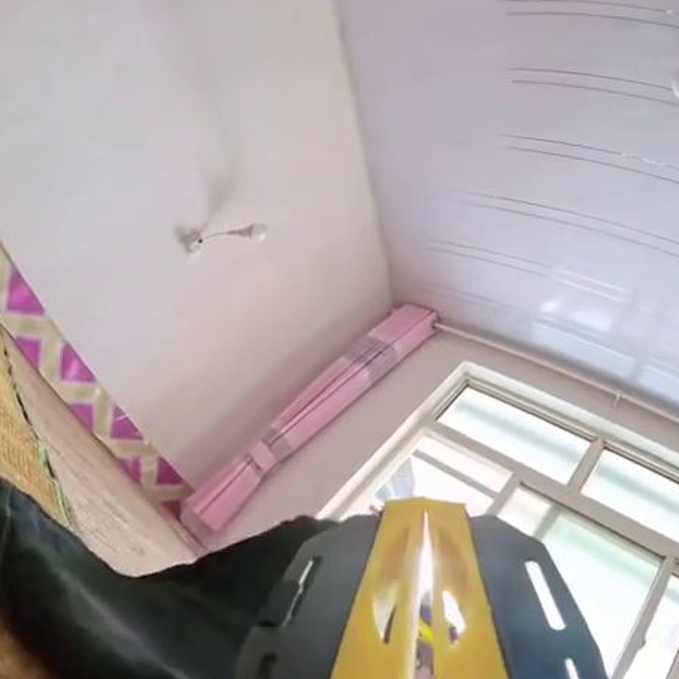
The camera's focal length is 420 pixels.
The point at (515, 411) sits 3.67 m from the camera.
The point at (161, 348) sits 3.27 m from the camera.
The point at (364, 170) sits 4.03 m from the camera.
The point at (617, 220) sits 2.61 m from the camera.
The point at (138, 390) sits 3.19 m from the camera.
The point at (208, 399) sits 3.64 m from the camera.
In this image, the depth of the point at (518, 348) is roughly 3.94 m.
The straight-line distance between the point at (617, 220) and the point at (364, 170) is 2.28 m.
